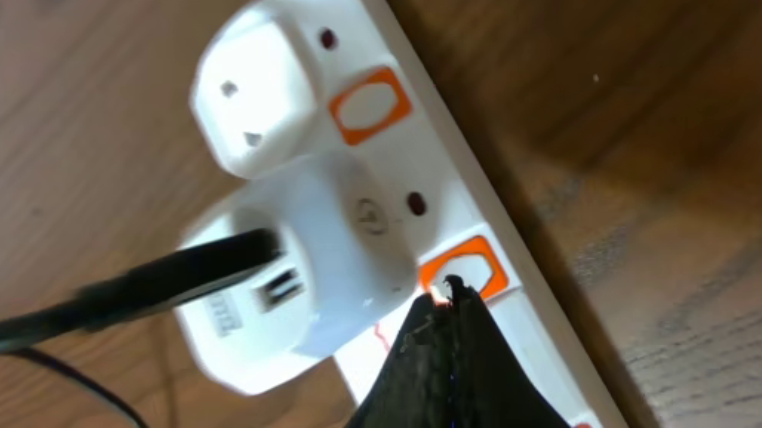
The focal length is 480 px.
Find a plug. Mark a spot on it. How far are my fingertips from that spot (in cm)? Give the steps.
Where the fingertips would meet: pixel (430, 335), depth ~ 9.5 cm
Plug: pixel (266, 326), depth ~ 11.9 cm
Forward = object depth - fingertip depth = 11.9 - 9.5 = 2.4 cm
Right of the fingertips ~ -4.1 cm
Down from the fingertips ~ 0.7 cm
Straight-line distance = sqrt(forward**2 + right**2 + down**2) = sqrt(2.4**2 + (-4.1)**2 + 0.7**2) = 4.8 cm
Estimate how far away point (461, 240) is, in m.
0.138
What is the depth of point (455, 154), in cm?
14.4
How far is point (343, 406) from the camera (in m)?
0.191
